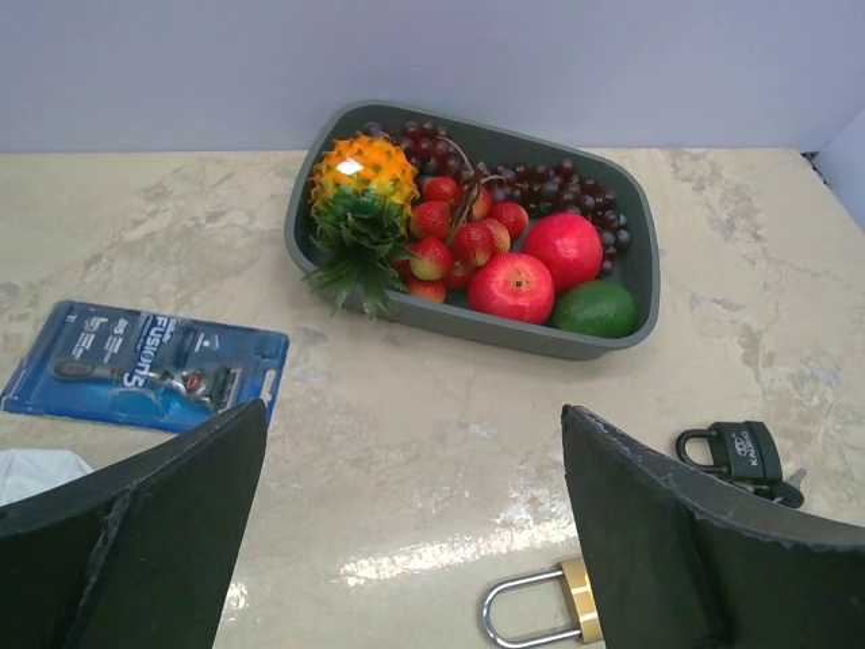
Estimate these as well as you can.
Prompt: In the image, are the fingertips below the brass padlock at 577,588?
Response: no

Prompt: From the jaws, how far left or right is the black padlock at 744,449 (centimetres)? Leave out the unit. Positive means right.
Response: 28.0

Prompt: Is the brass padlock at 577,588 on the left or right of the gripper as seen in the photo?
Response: right

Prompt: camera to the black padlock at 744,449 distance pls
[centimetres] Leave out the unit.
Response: 46.8

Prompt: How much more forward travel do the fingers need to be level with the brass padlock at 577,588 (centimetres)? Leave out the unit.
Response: 3.4

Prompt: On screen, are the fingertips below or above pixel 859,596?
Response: above

